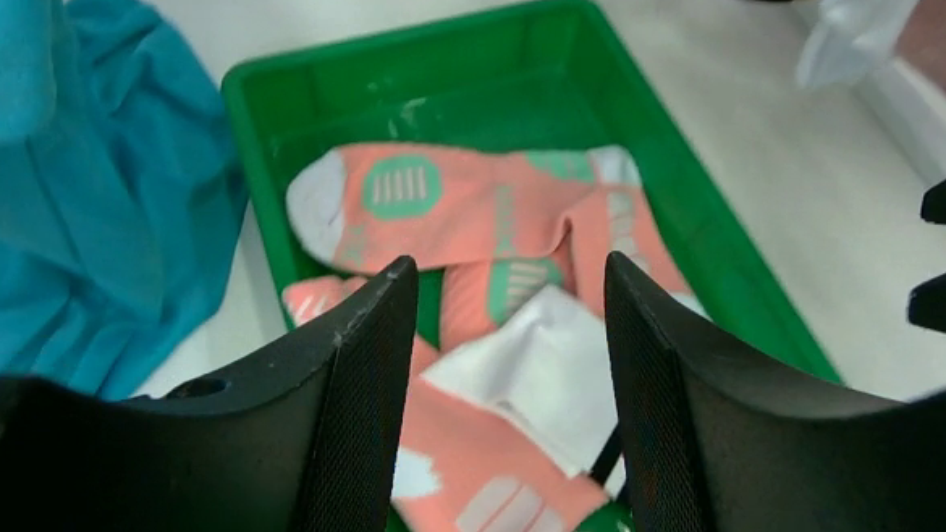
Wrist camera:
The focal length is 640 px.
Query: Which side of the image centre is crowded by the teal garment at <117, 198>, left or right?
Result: Left.
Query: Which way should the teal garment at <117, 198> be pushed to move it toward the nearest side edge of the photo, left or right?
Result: Left.
